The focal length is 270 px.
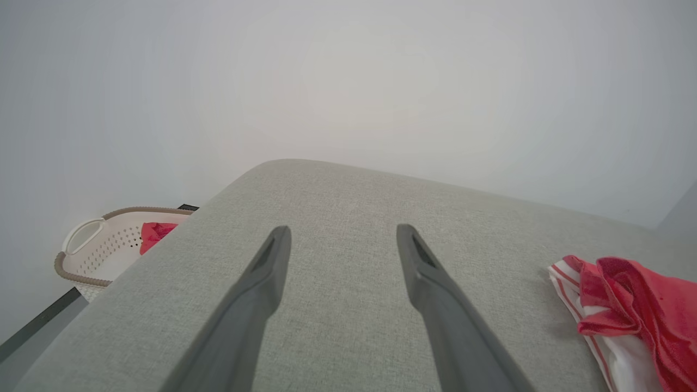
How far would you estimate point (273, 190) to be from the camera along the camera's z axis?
386 mm

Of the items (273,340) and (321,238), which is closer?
(273,340)

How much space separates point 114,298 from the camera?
0.749 feet

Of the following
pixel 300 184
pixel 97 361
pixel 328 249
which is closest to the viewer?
pixel 97 361

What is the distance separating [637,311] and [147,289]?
0.415 meters

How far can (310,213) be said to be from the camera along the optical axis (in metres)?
0.338

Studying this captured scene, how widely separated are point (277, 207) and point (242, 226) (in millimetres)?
51

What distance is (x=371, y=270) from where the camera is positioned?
264mm

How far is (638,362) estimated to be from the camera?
7.45 inches

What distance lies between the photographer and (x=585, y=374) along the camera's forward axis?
0.189 m

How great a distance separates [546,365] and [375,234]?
181 mm

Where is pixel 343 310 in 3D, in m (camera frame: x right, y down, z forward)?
(-0.003, 0.105, 0.230)

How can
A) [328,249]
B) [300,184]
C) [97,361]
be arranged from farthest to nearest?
[300,184] → [328,249] → [97,361]

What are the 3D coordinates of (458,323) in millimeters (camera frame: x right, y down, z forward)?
(27, 32, 64)

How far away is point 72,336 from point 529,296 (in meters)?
0.384

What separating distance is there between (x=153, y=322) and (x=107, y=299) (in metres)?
0.059

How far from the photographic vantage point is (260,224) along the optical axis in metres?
0.320

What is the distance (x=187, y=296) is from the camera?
0.233m

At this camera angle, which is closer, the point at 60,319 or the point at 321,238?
the point at 321,238

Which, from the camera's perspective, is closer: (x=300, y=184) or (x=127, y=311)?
(x=127, y=311)

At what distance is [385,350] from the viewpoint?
8.08 inches

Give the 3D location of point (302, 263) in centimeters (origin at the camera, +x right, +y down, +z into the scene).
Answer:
(-4.5, 7.5, 26.8)

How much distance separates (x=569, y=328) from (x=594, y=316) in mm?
21
